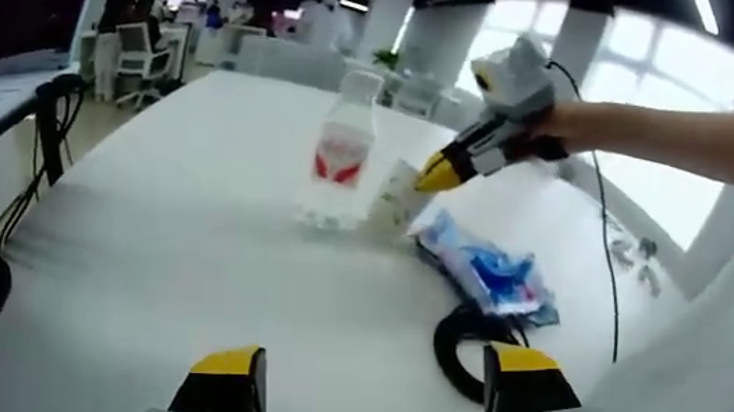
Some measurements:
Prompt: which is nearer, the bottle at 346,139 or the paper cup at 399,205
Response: the bottle

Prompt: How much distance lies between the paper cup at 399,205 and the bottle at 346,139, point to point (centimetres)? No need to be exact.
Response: 10 centimetres

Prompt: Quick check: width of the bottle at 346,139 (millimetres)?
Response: About 53 millimetres, judging by the image.

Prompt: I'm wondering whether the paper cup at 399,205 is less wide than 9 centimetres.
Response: yes

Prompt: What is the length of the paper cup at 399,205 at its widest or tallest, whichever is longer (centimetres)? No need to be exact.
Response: around 8 centimetres

